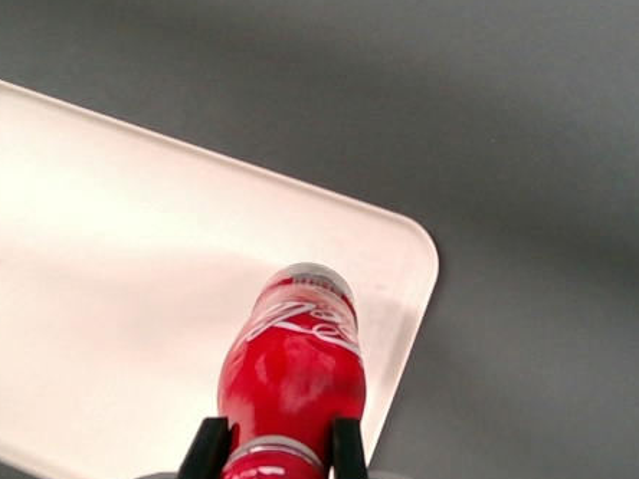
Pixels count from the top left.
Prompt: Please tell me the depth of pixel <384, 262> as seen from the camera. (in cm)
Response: approximately 37.8 centimeters

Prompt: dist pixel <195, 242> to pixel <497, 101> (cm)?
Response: approximately 22.7 centimeters

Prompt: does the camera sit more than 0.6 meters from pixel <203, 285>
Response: no

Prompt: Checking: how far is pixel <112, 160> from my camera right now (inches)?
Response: approximately 15.5 inches

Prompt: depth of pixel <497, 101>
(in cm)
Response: approximately 37.5 centimeters

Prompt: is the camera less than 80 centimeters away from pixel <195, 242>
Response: yes

